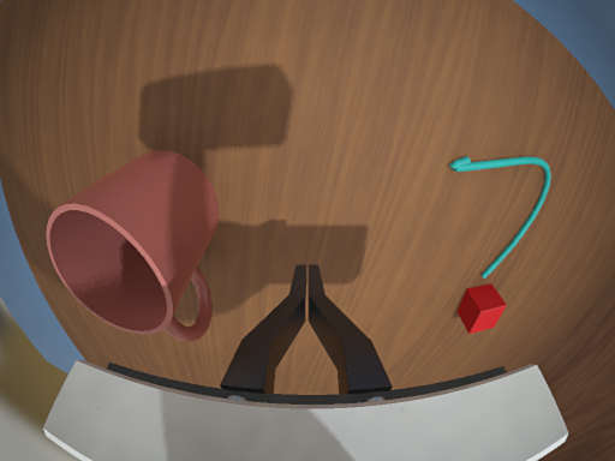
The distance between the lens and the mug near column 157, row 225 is 0.10 m.
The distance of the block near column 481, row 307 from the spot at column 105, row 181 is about 0.29 m.
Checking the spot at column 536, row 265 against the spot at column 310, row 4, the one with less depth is the spot at column 310, row 4.
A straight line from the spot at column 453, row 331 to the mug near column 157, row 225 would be 0.30 m long.
